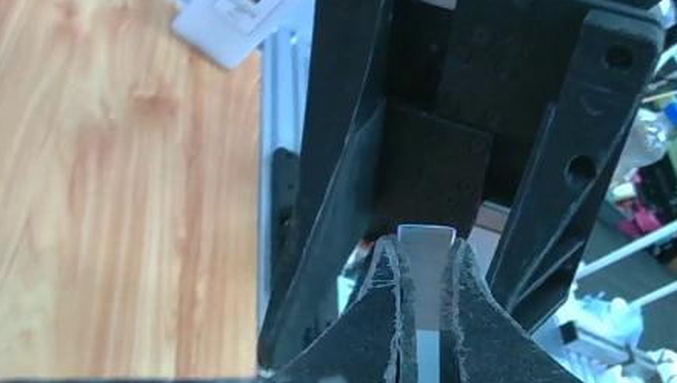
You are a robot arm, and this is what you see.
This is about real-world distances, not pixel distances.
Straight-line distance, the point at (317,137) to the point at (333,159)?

0.8 centimetres

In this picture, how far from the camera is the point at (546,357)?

8.1 centimetres

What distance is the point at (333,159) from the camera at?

19.2 centimetres

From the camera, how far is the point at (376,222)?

24.5 centimetres

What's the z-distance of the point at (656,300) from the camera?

326.2 centimetres

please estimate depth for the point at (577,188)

17.6 centimetres

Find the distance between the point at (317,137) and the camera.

19.5 centimetres

